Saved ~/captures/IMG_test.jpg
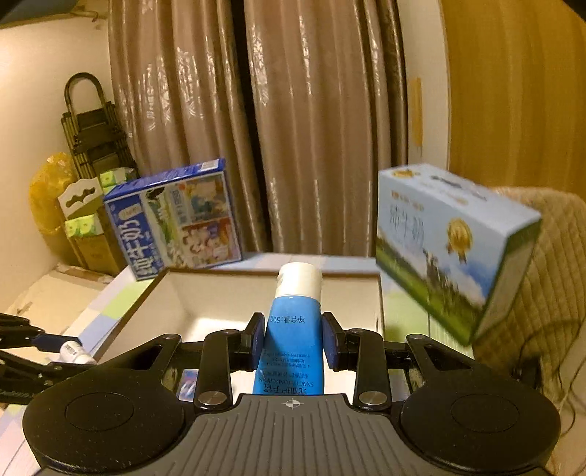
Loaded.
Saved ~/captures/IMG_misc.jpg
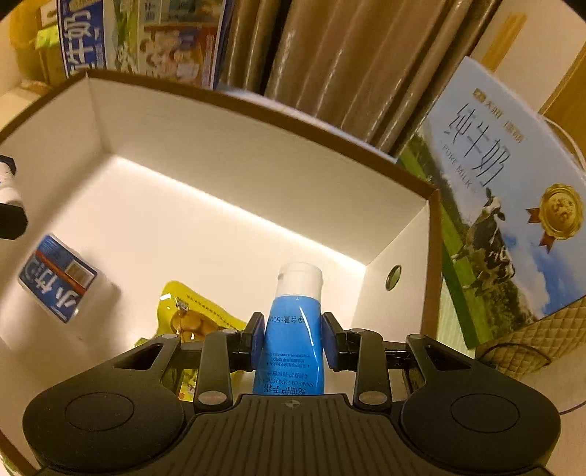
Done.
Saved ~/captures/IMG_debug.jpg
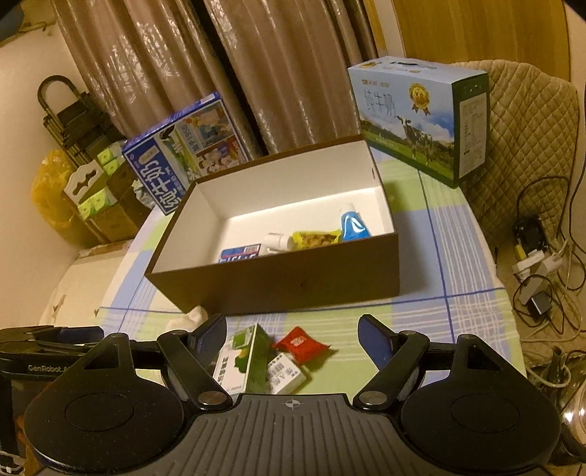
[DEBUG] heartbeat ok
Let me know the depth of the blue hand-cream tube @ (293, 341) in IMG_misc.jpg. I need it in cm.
12.1 centimeters
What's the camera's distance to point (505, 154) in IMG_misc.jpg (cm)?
19.1 centimeters
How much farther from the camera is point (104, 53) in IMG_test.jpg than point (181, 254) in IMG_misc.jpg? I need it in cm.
102.1 centimeters
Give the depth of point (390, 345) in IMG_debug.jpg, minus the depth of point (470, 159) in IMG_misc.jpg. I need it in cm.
-14.5 centimeters
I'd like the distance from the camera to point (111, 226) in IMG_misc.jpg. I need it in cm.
21.8 centimeters
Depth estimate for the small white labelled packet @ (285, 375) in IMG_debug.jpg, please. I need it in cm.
29.4 centimeters
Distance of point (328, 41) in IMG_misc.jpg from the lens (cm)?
92.7 centimeters
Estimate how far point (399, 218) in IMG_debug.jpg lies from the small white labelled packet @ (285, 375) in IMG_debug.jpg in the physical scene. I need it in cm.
30.6 centimeters
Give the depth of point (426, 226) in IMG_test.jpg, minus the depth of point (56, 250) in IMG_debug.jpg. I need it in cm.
-94.0 centimeters
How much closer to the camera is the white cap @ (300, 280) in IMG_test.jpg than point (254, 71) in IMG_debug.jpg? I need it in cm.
111.2 centimeters
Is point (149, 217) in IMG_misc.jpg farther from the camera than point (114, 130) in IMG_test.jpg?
no
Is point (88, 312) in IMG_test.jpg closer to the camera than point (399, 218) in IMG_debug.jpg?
no
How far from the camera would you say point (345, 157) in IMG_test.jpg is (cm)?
134.5 centimeters
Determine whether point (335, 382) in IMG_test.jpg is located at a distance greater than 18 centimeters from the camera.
yes
